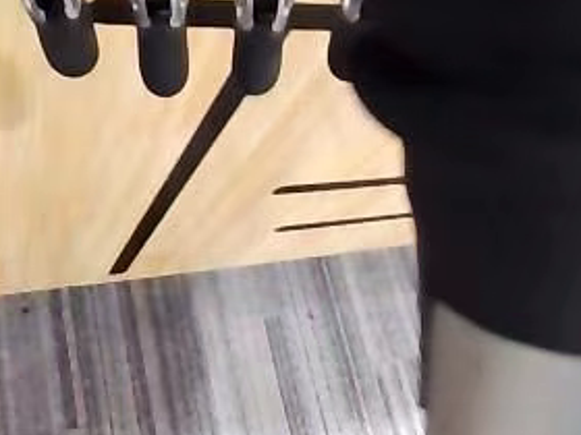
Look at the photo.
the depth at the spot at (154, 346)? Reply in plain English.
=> It's roughly 70.3 cm from the lens.
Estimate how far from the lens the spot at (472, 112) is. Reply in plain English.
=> I'd say 6.5 cm.
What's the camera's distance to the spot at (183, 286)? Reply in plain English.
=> Estimated at 73.6 cm.
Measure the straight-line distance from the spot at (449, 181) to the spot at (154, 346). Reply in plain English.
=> Just about 67.3 cm.
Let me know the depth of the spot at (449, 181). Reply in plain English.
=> The depth is 7.1 cm.
